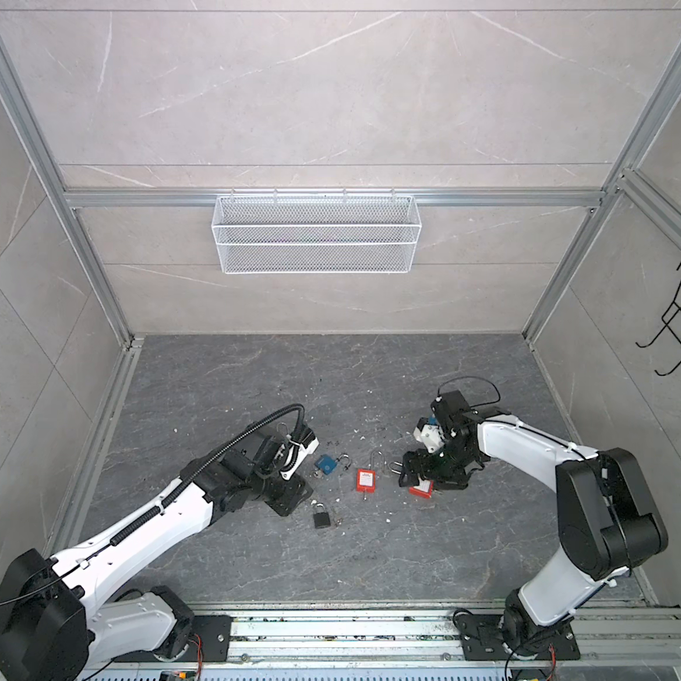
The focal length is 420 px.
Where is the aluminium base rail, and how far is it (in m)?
(392, 650), 0.745 m
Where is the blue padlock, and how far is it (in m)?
(327, 463), 0.971 m
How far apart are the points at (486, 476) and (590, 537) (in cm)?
49.6
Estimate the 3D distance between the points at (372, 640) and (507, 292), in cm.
90.8
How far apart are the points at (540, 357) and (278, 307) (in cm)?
78.5
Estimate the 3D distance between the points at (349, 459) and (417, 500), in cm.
17.1
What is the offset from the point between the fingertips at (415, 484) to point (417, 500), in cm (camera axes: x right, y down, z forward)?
0.4, 3.3, 0.3
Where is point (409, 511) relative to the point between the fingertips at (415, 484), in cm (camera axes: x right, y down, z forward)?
-1.6, 5.3, -1.0
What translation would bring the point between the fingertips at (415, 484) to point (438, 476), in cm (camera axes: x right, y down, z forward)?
2.1, -4.2, -9.3
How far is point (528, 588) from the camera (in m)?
0.643
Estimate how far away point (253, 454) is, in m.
0.618
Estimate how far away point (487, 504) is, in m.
0.914
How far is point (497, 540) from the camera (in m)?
0.870
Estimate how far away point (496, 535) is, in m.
0.873
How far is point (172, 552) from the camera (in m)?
0.850
